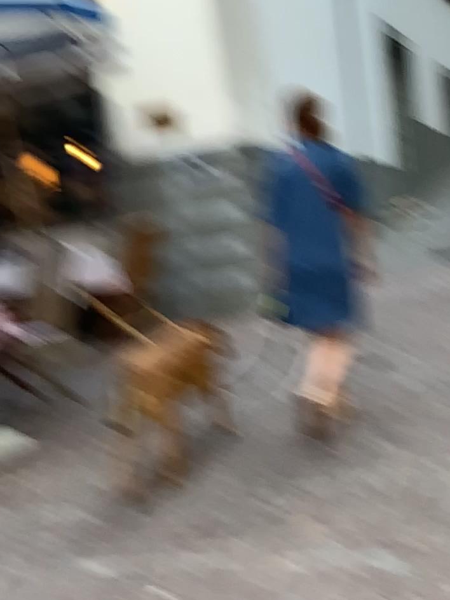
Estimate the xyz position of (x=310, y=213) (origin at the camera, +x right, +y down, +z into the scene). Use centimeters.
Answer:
(38, -39, 455)

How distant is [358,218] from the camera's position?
475 centimetres

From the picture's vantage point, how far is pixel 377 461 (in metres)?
4.00

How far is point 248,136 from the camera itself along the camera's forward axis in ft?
16.2

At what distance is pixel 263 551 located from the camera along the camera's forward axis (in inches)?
135

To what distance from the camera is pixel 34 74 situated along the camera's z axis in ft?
14.4

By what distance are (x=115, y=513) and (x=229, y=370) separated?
49.9 inches

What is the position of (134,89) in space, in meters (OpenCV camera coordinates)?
(-0.39, -0.92, 4.59)

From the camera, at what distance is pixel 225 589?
3173 millimetres

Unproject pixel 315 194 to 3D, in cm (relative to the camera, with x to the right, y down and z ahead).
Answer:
(41, -48, 460)

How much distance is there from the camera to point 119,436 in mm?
4133

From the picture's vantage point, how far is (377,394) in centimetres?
457

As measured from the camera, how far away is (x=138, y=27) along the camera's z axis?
4.57 meters
